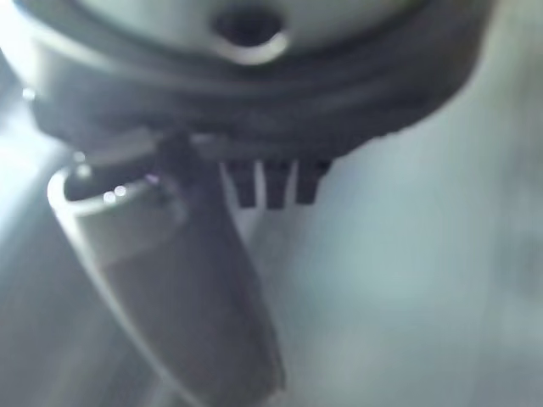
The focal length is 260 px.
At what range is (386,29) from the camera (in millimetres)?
43

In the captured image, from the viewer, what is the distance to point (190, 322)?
0.068m

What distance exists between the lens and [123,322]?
0.062 metres

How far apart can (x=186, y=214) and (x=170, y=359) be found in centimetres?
4.1

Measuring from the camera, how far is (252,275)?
77 millimetres

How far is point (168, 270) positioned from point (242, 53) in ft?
0.160

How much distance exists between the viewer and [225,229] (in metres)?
0.068

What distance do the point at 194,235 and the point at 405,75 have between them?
0.056m

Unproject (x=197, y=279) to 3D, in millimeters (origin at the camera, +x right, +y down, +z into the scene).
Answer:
(-18, 17, 65)

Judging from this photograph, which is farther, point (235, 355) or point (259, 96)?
point (235, 355)

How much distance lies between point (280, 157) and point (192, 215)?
0.026 meters

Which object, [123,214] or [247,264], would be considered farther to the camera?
[247,264]

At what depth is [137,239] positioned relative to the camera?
0.188ft

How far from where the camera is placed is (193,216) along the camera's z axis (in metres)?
0.061

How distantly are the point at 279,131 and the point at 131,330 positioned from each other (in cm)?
6.0

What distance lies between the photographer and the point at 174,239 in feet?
0.197

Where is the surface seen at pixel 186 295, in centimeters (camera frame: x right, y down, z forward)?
(-2.1, 2.1, 6.5)

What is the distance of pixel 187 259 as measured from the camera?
0.063 meters

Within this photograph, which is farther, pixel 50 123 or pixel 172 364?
pixel 172 364

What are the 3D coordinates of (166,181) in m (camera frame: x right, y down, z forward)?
(-0.023, -0.007, 0.057)

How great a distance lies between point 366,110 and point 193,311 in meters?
0.063
